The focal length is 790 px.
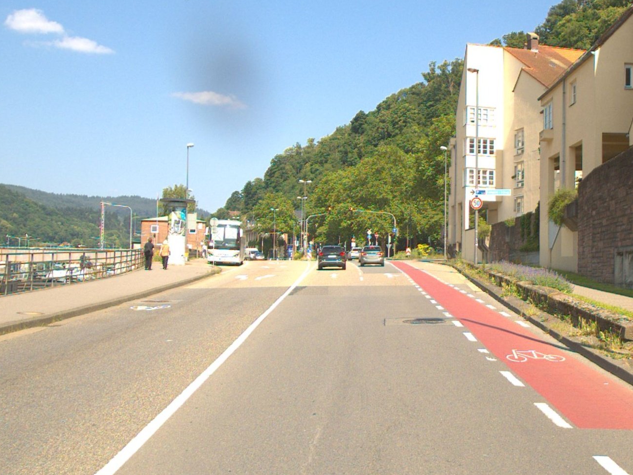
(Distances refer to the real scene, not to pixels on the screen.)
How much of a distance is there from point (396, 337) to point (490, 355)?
241cm

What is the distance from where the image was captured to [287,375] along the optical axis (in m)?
9.27

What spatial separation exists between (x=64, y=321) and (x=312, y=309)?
5.41 metres

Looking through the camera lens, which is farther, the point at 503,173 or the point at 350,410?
the point at 503,173

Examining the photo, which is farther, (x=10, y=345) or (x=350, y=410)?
(x=10, y=345)

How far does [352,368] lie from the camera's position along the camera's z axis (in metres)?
9.89

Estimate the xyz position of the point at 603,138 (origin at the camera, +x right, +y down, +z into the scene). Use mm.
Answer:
(13693, -4502, 36920)

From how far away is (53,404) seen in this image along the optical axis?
8.06 meters

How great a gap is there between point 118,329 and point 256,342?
12.9ft

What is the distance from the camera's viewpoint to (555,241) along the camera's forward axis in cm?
3754

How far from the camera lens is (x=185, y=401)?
312 inches

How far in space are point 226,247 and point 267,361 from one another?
53.7 meters

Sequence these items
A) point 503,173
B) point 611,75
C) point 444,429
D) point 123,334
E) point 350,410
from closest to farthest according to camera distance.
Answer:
point 444,429 → point 350,410 → point 123,334 → point 611,75 → point 503,173

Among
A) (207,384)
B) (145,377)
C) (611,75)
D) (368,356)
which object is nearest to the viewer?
(207,384)

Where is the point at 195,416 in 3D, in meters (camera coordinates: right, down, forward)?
(-1.08, 1.53, 7.16)

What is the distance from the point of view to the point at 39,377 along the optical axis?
9760 millimetres

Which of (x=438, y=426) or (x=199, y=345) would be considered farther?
(x=199, y=345)

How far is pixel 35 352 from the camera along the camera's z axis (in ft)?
39.3

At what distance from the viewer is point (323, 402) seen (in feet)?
25.4

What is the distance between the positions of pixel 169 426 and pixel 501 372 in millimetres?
4251

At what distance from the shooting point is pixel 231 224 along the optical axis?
211 ft

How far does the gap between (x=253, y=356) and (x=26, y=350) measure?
373 cm

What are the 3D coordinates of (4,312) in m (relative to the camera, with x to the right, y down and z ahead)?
(-6.47, 1.49, 16.92)
